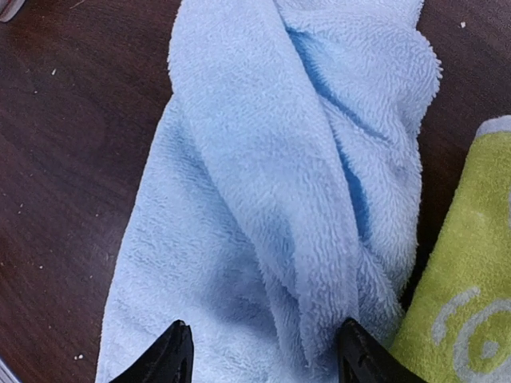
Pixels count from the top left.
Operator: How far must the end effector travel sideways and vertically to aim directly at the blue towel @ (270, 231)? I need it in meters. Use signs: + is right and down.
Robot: 0.002, -0.041
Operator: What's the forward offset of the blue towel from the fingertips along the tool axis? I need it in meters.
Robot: 0.010
